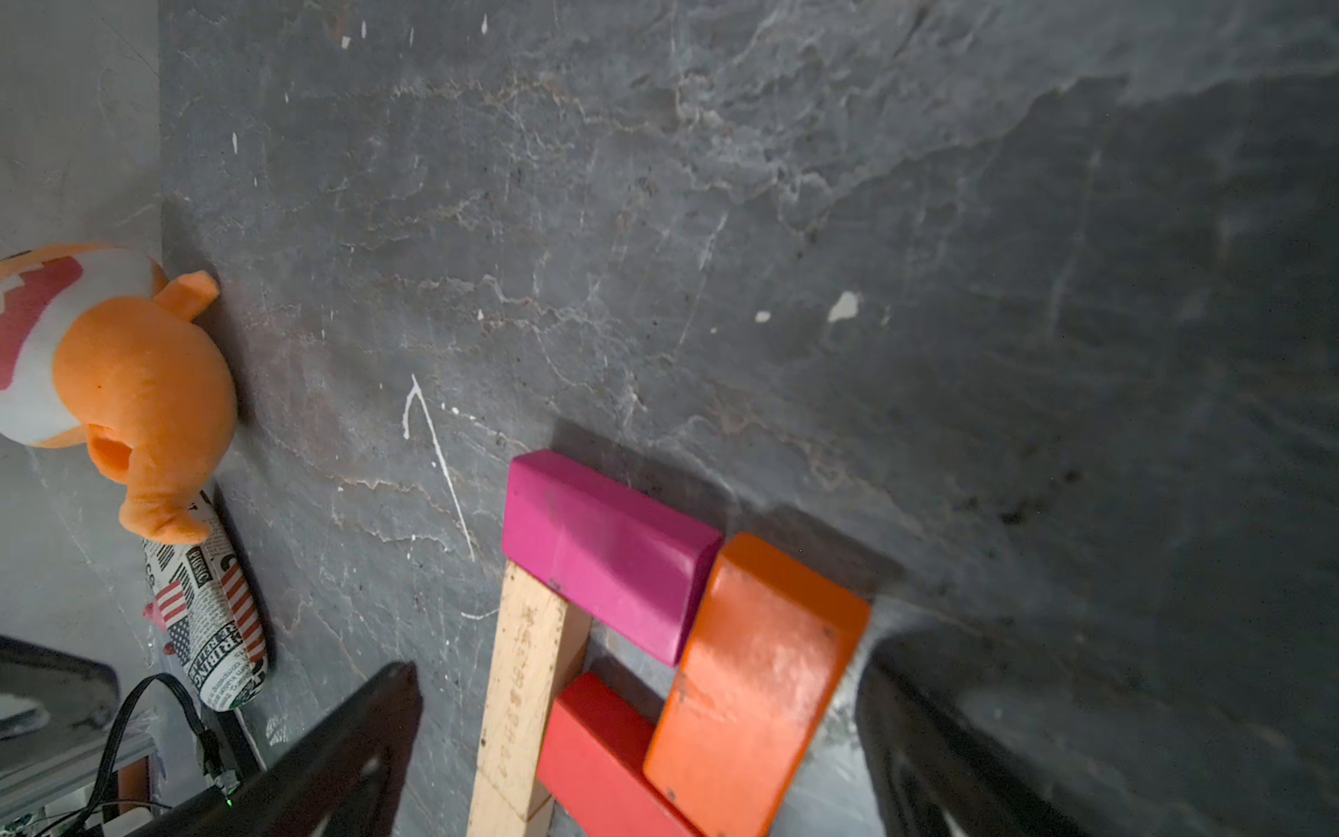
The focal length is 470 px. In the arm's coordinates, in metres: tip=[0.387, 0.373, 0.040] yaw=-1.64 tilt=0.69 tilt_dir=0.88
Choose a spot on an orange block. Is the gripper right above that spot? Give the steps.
Orange block: at (754, 681)
Spot straight below the gripper: (676, 659)
Offset right in the image ~ 0.018 m
Offset up in the image ~ 0.001 m
Image right, in the arm's axes = (cos(yaw), sin(yaw)) = (cos(-1.64), sin(-1.64)) = (-0.069, -0.998)
Image up, in the arm's axes = (-sin(yaw), cos(yaw)) = (0.998, -0.069)
Move = offset right * image right + offset up * image up = 0.018 * (-0.069, -0.998) + 0.001 * (0.998, -0.069) = (0.000, -0.018) m
Target = tip + move = (0.387, 0.373) + (0.000, -0.018) = (0.387, 0.355) m
Length of the move = sqrt(0.000**2 + (-0.018)**2) = 0.018 m
Lined up (within 0.02 m)? 0.018 < 0.02, so yes
